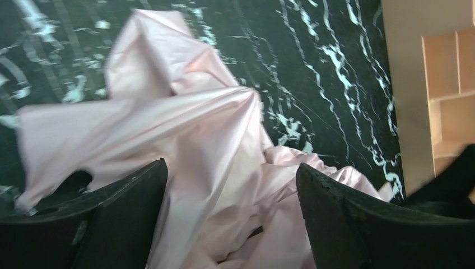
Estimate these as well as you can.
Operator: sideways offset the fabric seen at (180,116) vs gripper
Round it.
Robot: I need to move sideways to line up with the fabric seen at (180,116), and the move is 3 cm to the left.
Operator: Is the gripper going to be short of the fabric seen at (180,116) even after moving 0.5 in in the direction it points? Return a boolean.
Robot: True
